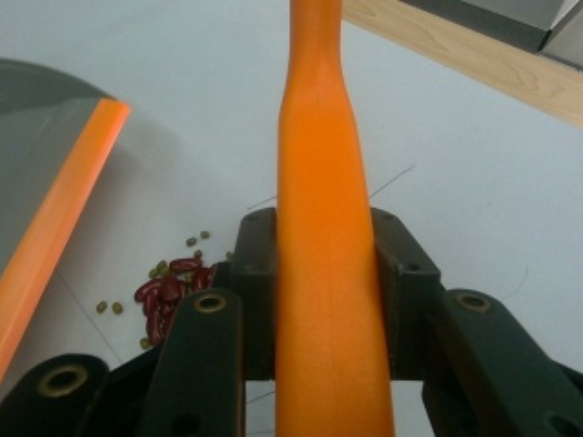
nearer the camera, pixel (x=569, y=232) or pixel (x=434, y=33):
pixel (x=569, y=232)
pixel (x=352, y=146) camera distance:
0.116 metres
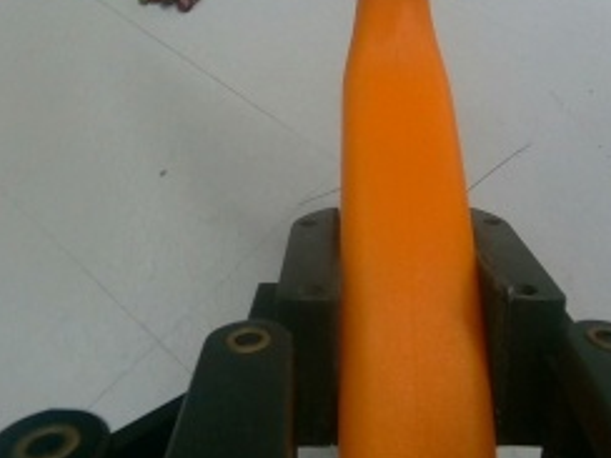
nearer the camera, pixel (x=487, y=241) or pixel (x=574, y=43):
pixel (x=487, y=241)
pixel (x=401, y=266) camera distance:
0.087 metres
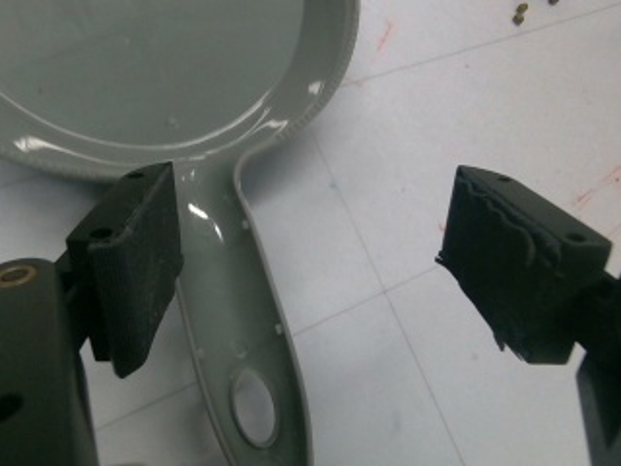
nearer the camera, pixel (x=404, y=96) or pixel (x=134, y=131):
pixel (x=134, y=131)
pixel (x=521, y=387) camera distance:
0.183 metres
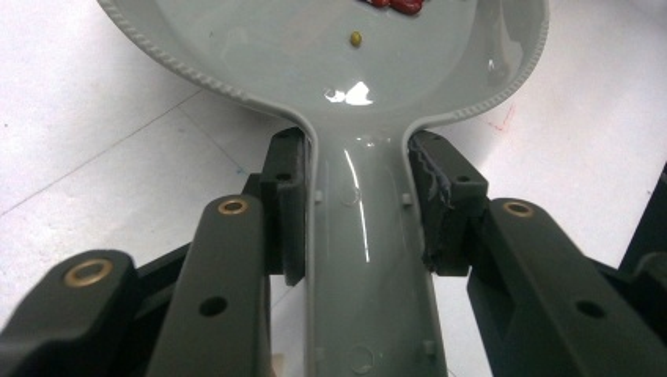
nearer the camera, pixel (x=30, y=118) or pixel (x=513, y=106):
pixel (x=30, y=118)
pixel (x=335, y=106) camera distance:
0.126 metres
